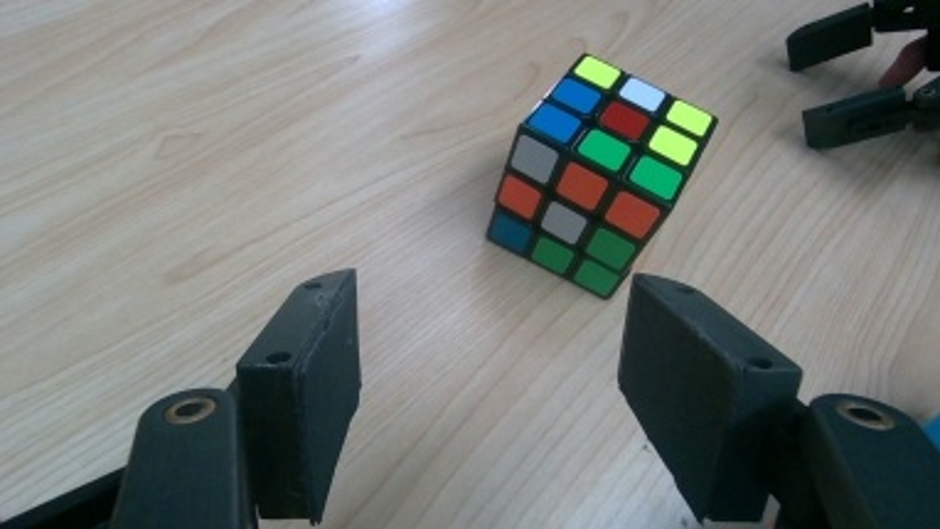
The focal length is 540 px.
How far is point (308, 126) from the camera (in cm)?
24.0
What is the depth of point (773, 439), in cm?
7.2
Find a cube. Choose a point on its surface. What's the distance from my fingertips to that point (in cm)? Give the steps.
Where the fingertips would meet: pixel (488, 331), depth ≈ 11.4 cm
Cube: pixel (611, 139), depth ≈ 17.6 cm
Forward = object depth - fingertip depth = 17.6 - 11.4 = 6.2 cm
Right of the fingertips ≈ 4.6 cm
Down from the fingertips ≈ -5.9 cm
Total distance = √(forward² + right² + down²) = √(6.2² + 4.6² + (-5.9)²) = 9.7 cm
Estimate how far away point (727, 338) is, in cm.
7.7
